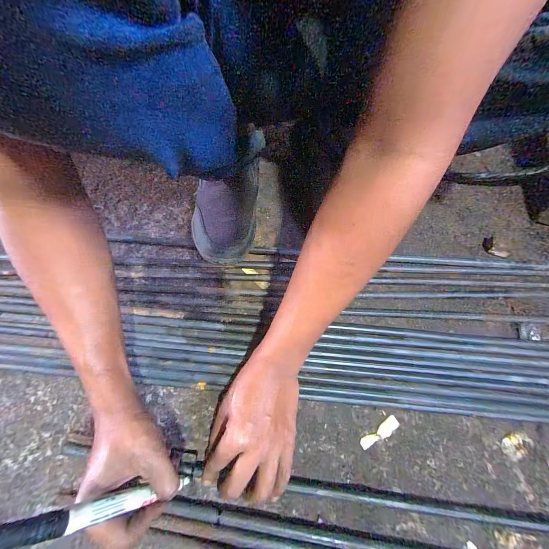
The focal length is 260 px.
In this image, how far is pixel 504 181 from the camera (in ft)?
1.559

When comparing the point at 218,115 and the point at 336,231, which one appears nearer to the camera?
the point at 336,231

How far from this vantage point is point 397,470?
0.302m

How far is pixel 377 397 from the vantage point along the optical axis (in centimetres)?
32.4

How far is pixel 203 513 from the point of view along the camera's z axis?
271 millimetres

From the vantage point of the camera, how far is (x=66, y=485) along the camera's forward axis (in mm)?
289

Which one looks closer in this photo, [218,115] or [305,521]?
[305,521]

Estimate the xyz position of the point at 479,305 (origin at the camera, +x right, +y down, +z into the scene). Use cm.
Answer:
(30.3, 4.6, 39.0)

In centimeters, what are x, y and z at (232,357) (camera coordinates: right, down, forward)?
(-5.4, 10.5, 33.4)

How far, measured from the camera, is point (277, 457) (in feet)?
0.860

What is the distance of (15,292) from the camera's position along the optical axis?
0.379 meters

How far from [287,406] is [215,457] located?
86 mm

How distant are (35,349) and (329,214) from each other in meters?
0.386

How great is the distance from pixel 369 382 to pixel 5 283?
1.735 feet

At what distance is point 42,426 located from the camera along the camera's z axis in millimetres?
315

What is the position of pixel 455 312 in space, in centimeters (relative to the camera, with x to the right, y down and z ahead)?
(26.6, 5.5, 38.6)

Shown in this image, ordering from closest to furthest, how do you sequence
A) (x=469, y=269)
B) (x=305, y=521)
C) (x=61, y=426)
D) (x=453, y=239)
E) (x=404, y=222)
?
(x=404, y=222) → (x=305, y=521) → (x=61, y=426) → (x=469, y=269) → (x=453, y=239)

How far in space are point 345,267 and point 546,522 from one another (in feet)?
1.164

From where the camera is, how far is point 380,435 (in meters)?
0.317

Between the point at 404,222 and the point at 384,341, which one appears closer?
the point at 404,222

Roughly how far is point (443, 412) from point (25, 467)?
487mm

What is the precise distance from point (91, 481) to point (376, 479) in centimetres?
28.8

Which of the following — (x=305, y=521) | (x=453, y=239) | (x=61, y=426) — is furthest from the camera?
(x=453, y=239)
